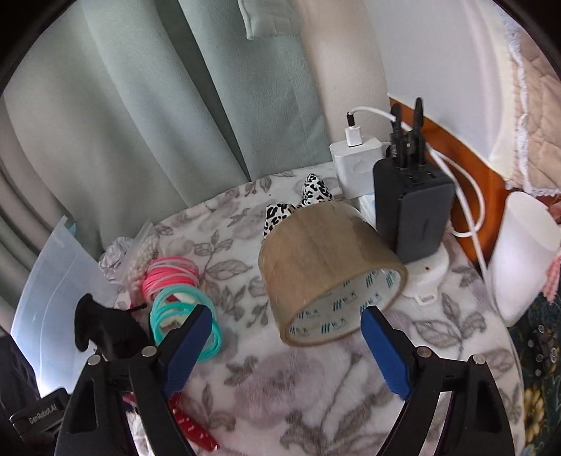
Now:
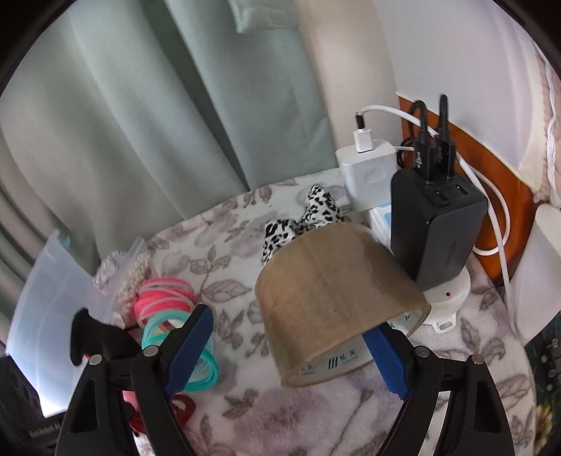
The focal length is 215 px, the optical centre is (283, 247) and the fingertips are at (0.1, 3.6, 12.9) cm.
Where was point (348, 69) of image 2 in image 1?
[344, 73]
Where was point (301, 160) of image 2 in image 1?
[299, 154]
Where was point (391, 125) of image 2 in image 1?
[381, 124]
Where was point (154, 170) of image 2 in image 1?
[163, 161]
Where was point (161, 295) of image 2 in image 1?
[169, 272]
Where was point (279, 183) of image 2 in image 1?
[278, 174]
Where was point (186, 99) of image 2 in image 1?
[196, 96]
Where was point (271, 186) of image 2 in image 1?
[270, 177]
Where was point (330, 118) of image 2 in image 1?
[326, 116]
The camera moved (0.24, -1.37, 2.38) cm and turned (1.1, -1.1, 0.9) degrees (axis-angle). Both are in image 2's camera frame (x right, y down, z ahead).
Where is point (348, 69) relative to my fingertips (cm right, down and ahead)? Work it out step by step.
Match in image 1: (344, 73)
Lens distortion: too large to triangulate
Depth ≈ 18.3 cm
Right of the camera ≈ 7.8 cm
Down from the camera ≈ -21.2 cm
Offset = (right, down, depth) - fingertips = (7.8, -21.2, 18.3) - (0.1, 3.6, 12.9) = (7.7, -24.8, 5.4) cm
Between the fingers? no
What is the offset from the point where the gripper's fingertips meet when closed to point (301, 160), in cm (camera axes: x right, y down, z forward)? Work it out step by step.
Match in image 1: (299, 154)
Lens distortion: small
With the camera's turn undone = (299, 154) rotated by (-1.1, 1.1, -0.9) degrees = (302, 158)
Parallax in y = 158 - 160 = -2 px, too small to triangulate
Depth ≈ 27.1 cm
Right of the camera ≈ 2.4 cm
Down from the camera ≈ -11.6 cm
Offset = (right, down, depth) - fingertips = (2.4, -11.6, 27.1) - (0.1, 3.6, 12.9) = (2.3, -15.2, 14.2) cm
Between the fingers? no
